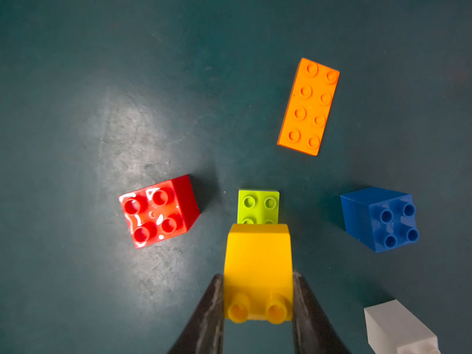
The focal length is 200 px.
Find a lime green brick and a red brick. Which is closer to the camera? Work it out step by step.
Lime green brick: pixel (258, 204), depth ≈ 15.4 cm
Red brick: pixel (157, 212), depth ≈ 11.9 cm
Comparison: 11.9 < 15.4
Closer to the camera: red brick
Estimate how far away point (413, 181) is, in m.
0.18
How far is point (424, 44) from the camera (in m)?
0.18
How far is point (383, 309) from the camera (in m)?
0.17
